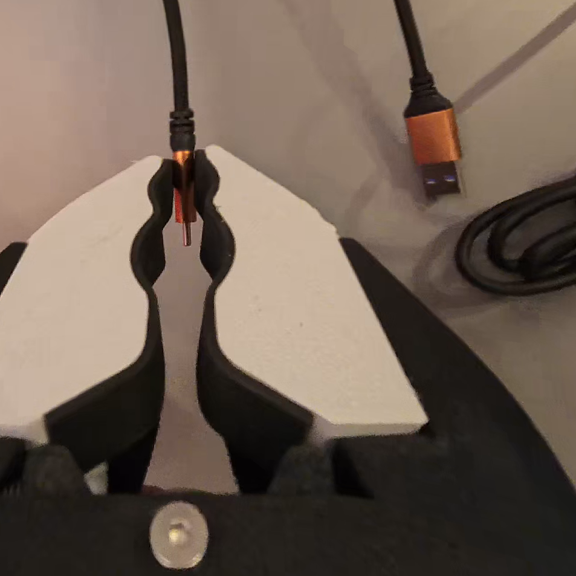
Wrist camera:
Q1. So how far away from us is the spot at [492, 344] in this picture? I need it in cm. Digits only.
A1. 19.9

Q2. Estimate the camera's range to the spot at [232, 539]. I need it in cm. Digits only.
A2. 5.4

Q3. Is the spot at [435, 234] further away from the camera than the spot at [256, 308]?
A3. yes

